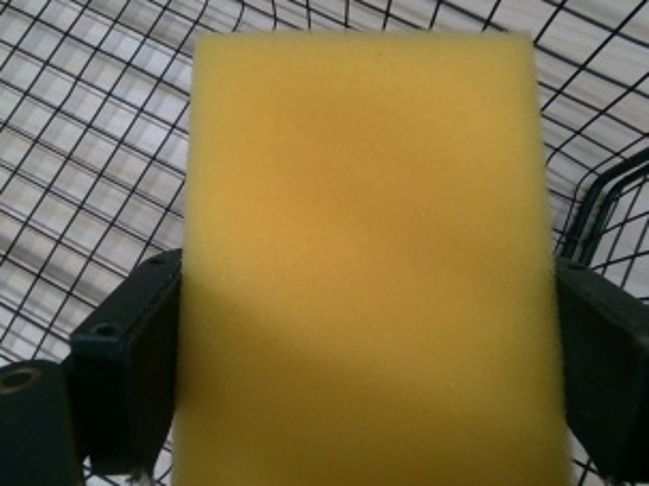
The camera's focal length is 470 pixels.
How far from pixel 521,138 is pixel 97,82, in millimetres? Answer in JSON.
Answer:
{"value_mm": 147}
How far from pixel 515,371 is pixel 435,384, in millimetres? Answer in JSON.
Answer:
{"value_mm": 14}
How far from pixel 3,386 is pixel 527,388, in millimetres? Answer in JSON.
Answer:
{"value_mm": 81}
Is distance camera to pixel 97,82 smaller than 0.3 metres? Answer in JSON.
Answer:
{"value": true}
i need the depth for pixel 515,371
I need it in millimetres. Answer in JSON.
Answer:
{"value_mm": 82}
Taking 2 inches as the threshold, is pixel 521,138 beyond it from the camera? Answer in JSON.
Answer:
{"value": true}
